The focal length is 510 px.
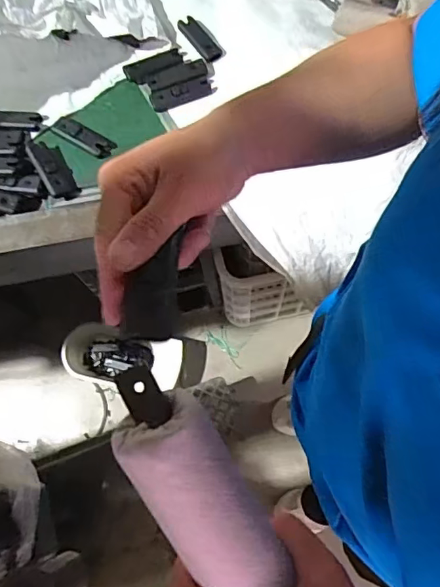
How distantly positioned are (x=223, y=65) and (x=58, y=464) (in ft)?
3.357

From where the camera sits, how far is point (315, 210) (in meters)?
0.577

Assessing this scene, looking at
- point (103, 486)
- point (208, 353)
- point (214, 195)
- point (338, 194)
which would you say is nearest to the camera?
point (214, 195)

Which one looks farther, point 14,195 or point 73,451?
point 73,451

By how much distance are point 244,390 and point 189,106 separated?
905 mm

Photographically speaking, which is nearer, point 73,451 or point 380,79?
point 380,79

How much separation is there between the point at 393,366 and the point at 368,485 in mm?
95

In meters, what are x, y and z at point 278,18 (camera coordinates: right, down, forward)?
(0.083, -0.388, 0.697)

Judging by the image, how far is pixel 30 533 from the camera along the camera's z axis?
1.635ft

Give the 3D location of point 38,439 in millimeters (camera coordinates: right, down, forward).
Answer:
(-468, 373, 1362)

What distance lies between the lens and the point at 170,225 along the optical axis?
0.270 meters

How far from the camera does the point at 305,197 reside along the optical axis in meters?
0.566

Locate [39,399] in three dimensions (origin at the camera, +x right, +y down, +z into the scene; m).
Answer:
(-0.486, 0.284, 1.418)

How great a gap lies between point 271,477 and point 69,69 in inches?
40.81

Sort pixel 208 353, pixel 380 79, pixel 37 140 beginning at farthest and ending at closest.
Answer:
pixel 208 353 > pixel 37 140 > pixel 380 79

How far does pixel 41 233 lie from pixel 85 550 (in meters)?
0.839

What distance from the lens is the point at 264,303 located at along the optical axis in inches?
51.95

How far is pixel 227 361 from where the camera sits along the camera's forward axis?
1410 mm

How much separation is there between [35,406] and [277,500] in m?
0.681

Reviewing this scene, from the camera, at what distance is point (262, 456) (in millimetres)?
1333

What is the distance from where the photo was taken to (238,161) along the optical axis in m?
0.321

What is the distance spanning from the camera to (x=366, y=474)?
31.2cm

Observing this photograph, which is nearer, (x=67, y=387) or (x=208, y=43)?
(x=208, y=43)
